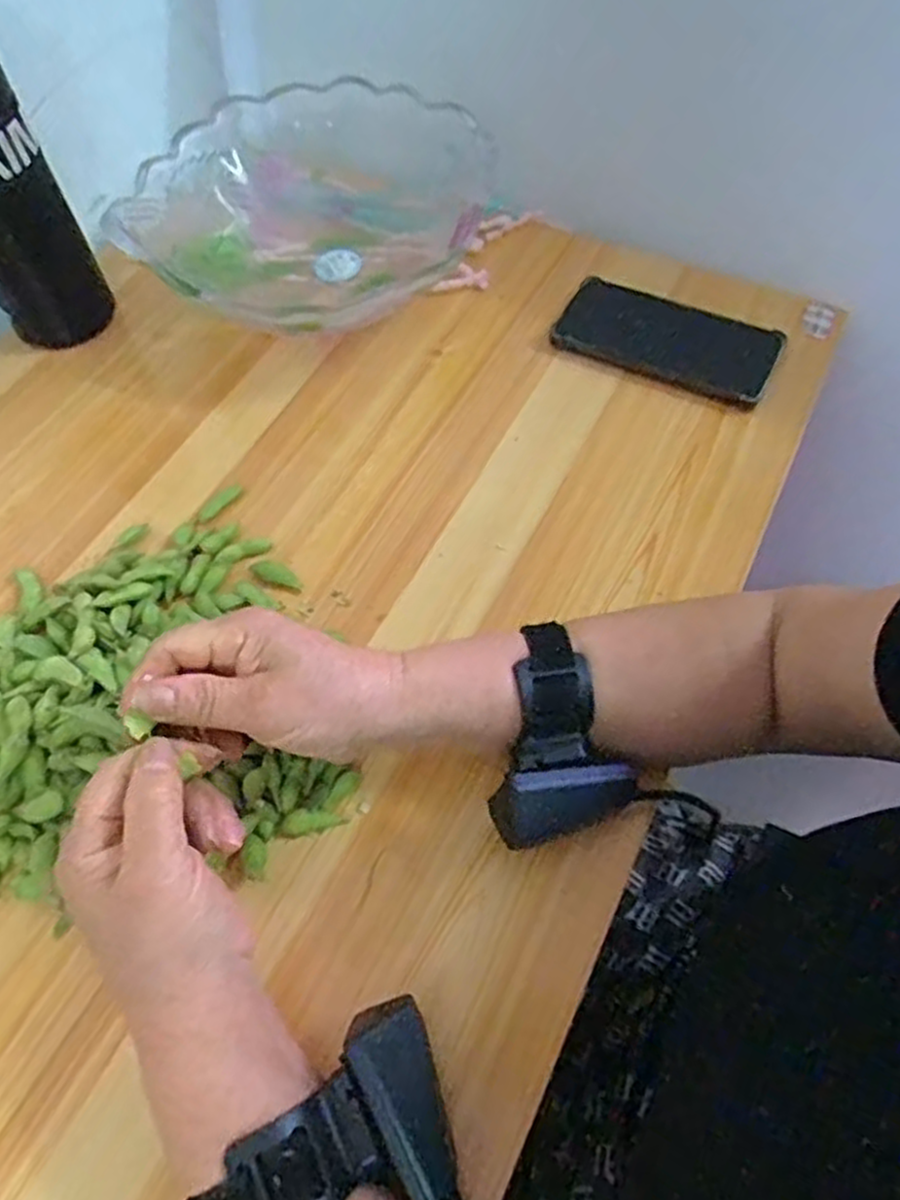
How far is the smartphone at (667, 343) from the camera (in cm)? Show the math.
Opposite edges: (563, 310), (773, 371)
Actual size parallel to the image plane ≈ 16.1 cm
Size in the image = √((773 − 563)² + (371 − 310)²) = 219 px
Focal length ≈ 760 px
Depth = focal length × actual size ÷ size in the image = 760 × 16.1 ÷ 219 = 55.9 cm
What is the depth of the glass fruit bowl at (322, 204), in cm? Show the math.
Opposite edges: (105, 209), (487, 209)
Actual size parallel to the image plane ≈ 30.2 cm
Size in the image = 487 − 105 = 382 px
Depth = focal length × actual size ÷ size in the image = 760 × 30.2 ÷ 382 = 60.1 cm
